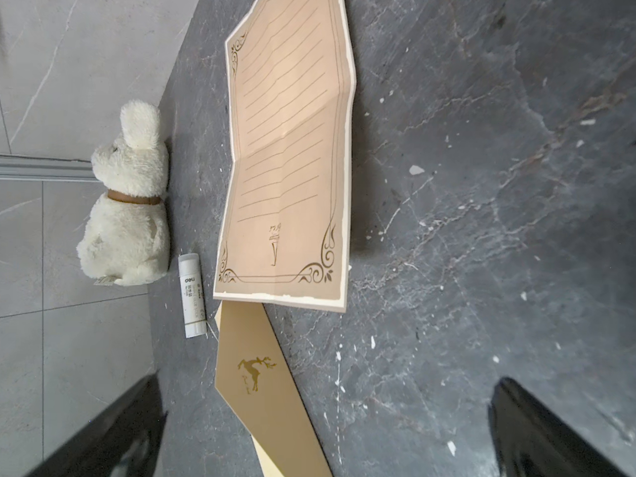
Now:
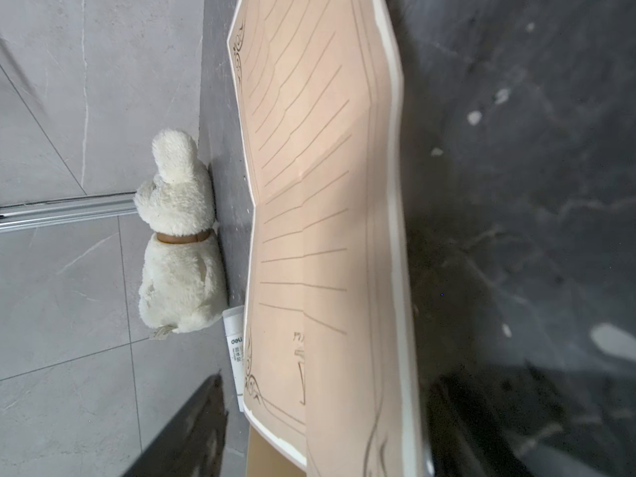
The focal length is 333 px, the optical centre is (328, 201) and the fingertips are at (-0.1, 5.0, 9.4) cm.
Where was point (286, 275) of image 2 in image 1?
[265, 194]
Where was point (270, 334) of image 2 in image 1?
[248, 236]
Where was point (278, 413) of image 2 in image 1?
[253, 279]
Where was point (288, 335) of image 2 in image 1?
[264, 230]
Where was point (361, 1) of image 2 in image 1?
[340, 45]
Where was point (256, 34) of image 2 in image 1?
[259, 43]
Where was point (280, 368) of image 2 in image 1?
[256, 253]
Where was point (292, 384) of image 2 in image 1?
[266, 257]
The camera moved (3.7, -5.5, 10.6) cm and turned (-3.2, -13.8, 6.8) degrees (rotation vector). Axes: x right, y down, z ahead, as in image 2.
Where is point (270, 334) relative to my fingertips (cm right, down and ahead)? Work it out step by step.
In image 1: (248, 236)
Lens distortion: small
Without the rotation = (248, 236) rotated by (3.2, 13.8, -6.8) degrees = (333, 221)
Disparity in y = 221 − 334 = -113 px
Pixels from centre = 221 − 201 = 20 px
Depth = (focal length × move down − pixels from centre × move ahead) ÷ disparity = (333 × (-5.5) − 20 × 10.6) ÷ (-113) = (-1831.5 − 212) ÷ (-113) = -2043.5 ÷ (-113) = 18.1 cm
Right of the camera ≈ -3.1 cm
Down from the camera ≈ 6.8 cm
Offset = (right, down, depth) − fingertips = (-3.1, 6.8, 18.1) − (-0.1, 5.0, 9.4) = (-3.0, 1.8, 8.7) cm
Between the fingers? no
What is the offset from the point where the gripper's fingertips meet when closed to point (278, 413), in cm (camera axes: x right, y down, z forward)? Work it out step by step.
In image 1: (253, 279)
Lens distortion: small
Without the rotation = (253, 279) rotated by (3.2, 13.8, -6.8) degrees = (343, 261)
Disparity in y = 261 − 413 = -152 px
Pixels from centre = 261 − 201 = 60 px
Depth = (focal length × move down − pixels from centre × move ahead) ÷ disparity = (333 × (-5.5) − 60 × 10.6) ÷ (-152) = (-1831.5 − 636) ÷ (-152) = -2467.5 ÷ (-152) = 16.2 cm
Right of the camera ≈ -2.4 cm
Down from the camera ≈ 9.7 cm
Offset = (right, down, depth) − fingertips = (-2.4, 9.7, 16.2) − (-0.1, 5.0, 9.4) = (-2.3, 4.7, 6.8) cm
Between the fingers? no
